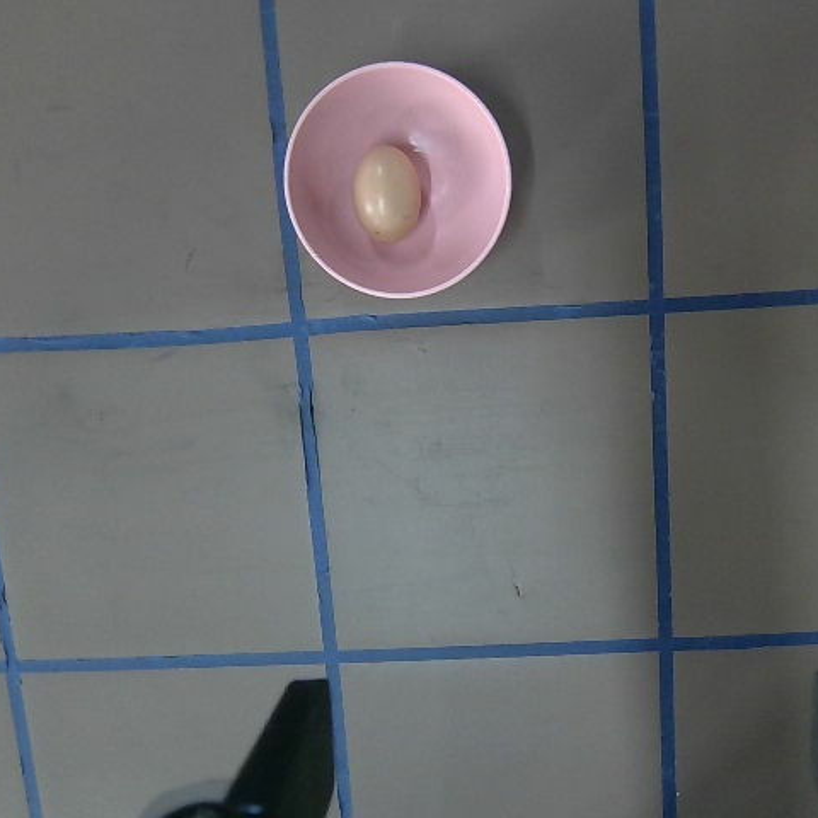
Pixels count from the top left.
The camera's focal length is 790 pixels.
the egg at 387,190 forward offset from fingertips along the approach axis ... 350 mm.
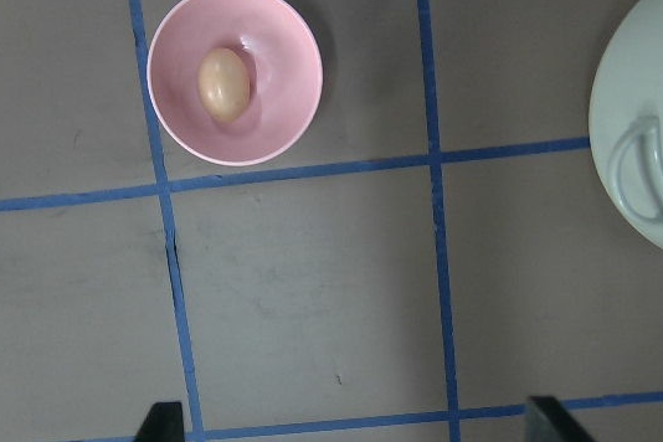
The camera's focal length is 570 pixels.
the egg at 224,82 forward offset from fingertips along the approach axis ... 320 mm.
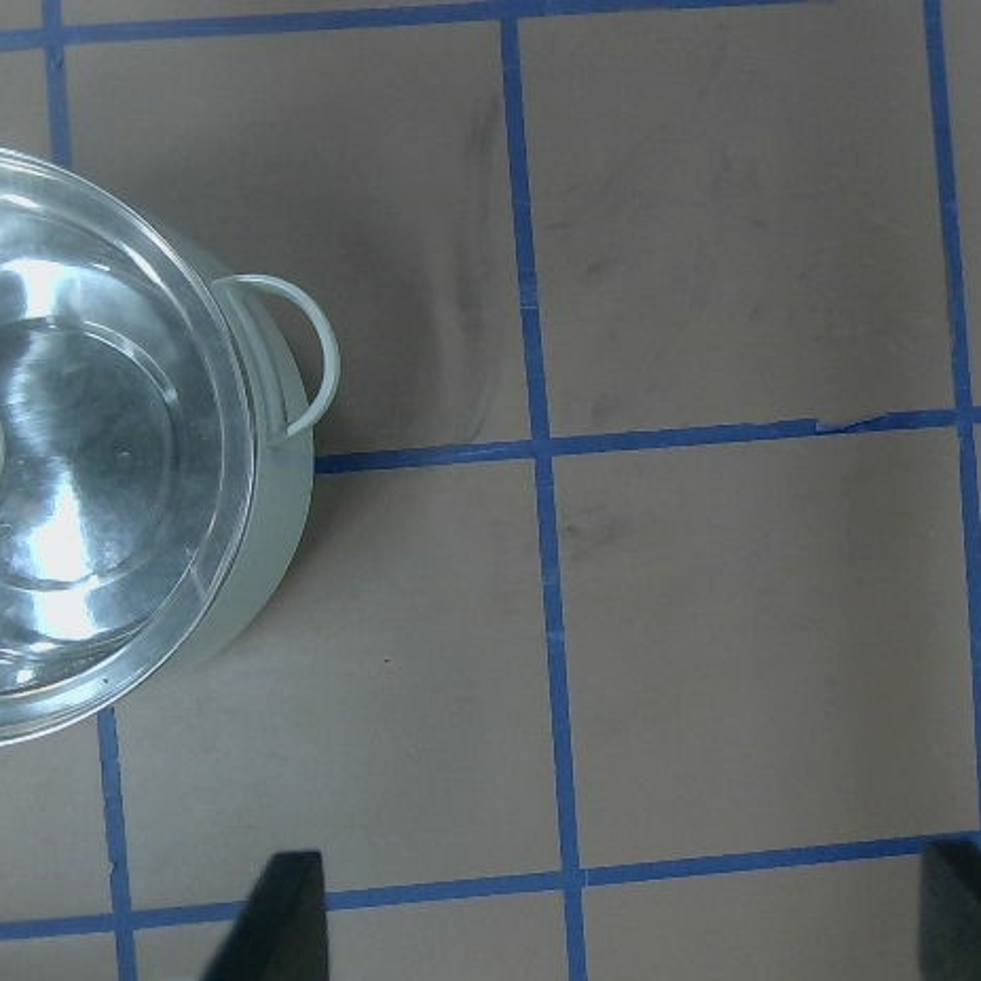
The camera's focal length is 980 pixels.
the lid at 75,489 forward offset from fingertips along the approach axis ... 328 mm.
